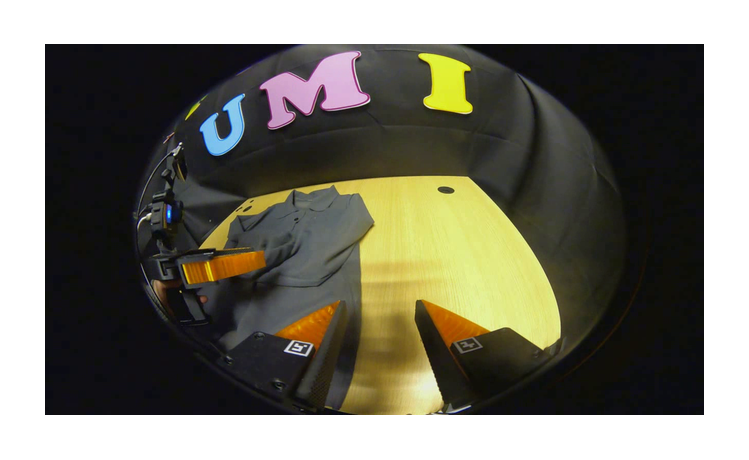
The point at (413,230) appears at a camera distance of 13.6 inches.
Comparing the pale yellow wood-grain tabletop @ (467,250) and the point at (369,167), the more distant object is the point at (369,167).
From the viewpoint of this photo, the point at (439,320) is 3.9 inches away.
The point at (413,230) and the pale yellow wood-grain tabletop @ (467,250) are 4.8 inches apart.
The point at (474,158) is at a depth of 18.5 inches.
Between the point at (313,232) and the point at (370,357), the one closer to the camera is the point at (370,357).
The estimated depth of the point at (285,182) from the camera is 24.0 inches.
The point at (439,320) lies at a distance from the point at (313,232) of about 11.7 inches.
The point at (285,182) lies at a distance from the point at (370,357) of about 29.0 inches.
